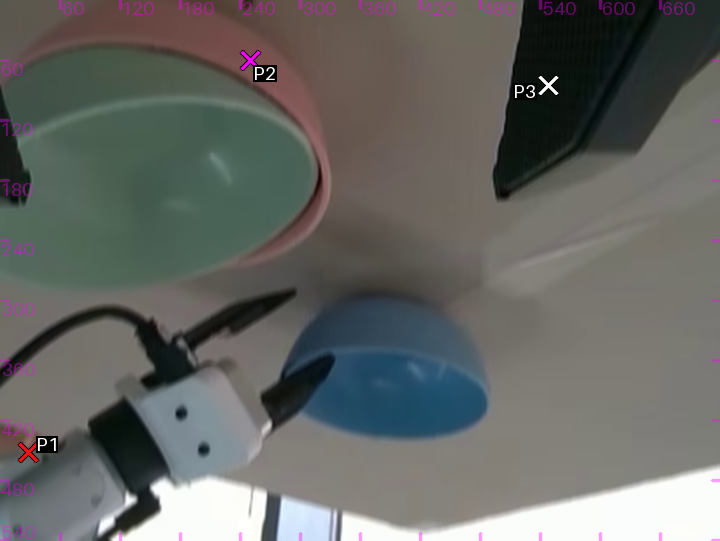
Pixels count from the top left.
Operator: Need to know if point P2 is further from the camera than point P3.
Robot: yes
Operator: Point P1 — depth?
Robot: From the lens, point P1 is about 33.3 cm away.
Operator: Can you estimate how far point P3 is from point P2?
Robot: The distance separating point P2 and point P3 is roughly 18.2 cm.
